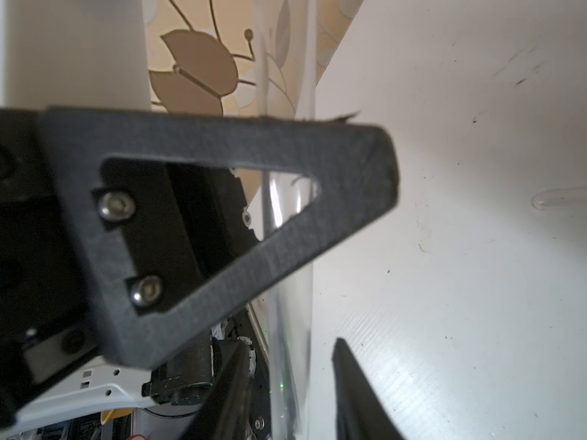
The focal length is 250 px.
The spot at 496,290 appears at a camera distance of 8.3 inches.
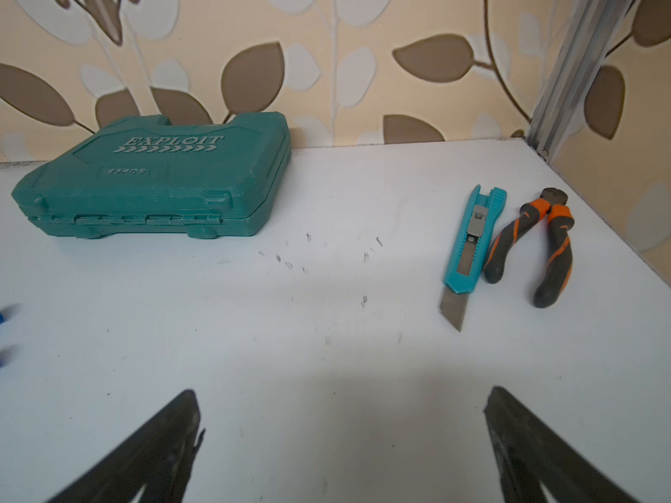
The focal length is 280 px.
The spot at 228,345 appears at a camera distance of 8.5 inches.
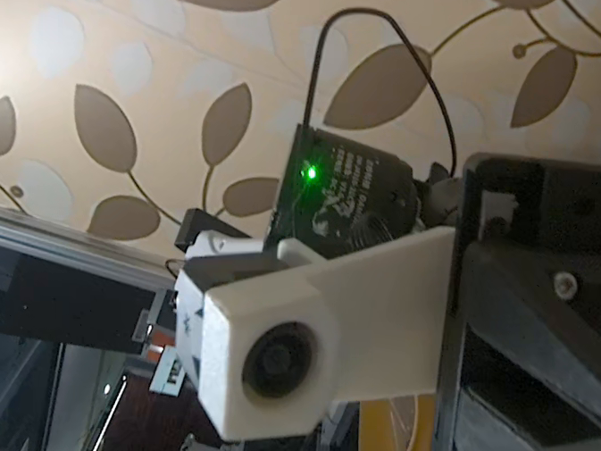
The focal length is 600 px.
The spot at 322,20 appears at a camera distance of 27.2 inches.
